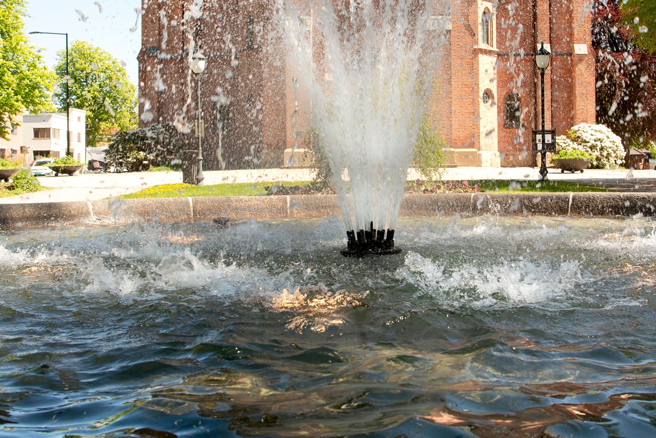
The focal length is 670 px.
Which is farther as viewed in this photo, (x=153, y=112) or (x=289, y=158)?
(x=153, y=112)

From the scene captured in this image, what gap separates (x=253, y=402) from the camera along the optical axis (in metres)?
3.24

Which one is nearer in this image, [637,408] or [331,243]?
[637,408]

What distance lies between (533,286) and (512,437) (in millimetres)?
2918

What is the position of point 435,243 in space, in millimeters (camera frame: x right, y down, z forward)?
(1298, 286, 8079)

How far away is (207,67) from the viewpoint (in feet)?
109

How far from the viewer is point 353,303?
5180 millimetres

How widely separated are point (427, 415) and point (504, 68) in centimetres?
3013

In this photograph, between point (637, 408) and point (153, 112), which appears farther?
point (153, 112)

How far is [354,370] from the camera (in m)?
3.67

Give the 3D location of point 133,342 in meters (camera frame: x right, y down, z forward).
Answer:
(-1.18, 0.74, 4.35)

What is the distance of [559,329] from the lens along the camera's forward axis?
4.31 metres

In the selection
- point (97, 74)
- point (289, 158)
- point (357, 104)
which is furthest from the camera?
point (97, 74)

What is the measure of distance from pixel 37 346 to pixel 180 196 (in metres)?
8.63

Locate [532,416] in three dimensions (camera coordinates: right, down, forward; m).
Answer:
(0.88, 0.84, 2.93)

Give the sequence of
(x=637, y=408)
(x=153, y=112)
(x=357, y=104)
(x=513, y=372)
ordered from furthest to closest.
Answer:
(x=153, y=112), (x=357, y=104), (x=513, y=372), (x=637, y=408)

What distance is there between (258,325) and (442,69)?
74.5 feet

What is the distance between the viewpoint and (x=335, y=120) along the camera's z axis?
8053 millimetres

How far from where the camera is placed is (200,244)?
8360mm

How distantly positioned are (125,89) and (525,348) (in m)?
76.1

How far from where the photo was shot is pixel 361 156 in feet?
25.4

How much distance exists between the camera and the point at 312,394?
10.9 ft

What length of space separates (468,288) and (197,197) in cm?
687
